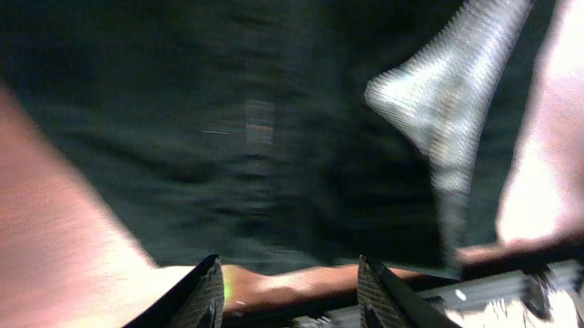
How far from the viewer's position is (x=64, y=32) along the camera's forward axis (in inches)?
6.11

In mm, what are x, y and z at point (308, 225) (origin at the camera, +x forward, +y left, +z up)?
(263, -13, -54)

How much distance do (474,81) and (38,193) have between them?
0.33m

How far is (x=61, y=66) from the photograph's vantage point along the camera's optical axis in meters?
0.17

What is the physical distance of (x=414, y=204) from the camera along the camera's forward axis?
250mm

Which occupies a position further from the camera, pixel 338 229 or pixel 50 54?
pixel 338 229

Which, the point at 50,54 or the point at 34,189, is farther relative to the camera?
the point at 34,189

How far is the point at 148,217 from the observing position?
254 mm

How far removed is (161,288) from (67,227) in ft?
0.40

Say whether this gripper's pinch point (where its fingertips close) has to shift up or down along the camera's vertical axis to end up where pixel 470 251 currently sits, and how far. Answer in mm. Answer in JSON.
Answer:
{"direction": "down", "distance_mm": 54}

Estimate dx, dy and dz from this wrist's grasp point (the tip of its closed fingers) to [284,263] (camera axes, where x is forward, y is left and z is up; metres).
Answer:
(0.201, 0.009, -0.066)

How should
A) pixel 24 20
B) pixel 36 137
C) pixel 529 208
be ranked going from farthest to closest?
1. pixel 529 208
2. pixel 36 137
3. pixel 24 20

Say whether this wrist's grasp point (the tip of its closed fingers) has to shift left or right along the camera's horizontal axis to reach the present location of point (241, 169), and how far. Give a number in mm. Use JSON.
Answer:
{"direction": "left", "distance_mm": 38}

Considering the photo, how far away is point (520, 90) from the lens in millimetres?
181

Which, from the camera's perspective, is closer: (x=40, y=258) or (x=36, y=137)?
(x=36, y=137)

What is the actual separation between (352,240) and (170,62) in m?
0.21

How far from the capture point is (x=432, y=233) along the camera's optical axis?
27.7 cm

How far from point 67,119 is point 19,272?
237 millimetres

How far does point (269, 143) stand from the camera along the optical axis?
8.09 inches

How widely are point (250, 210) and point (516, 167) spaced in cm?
21.0

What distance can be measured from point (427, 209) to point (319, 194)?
3.82 inches

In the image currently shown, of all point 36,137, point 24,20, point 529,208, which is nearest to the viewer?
point 24,20

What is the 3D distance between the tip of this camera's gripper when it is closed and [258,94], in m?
0.12

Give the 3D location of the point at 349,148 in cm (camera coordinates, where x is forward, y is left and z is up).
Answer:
(20.9, -3.9, 1.1)

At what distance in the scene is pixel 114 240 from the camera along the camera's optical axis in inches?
10.89

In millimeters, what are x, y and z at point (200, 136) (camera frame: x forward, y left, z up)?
(200, 63, 19)

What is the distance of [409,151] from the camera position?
0.21m
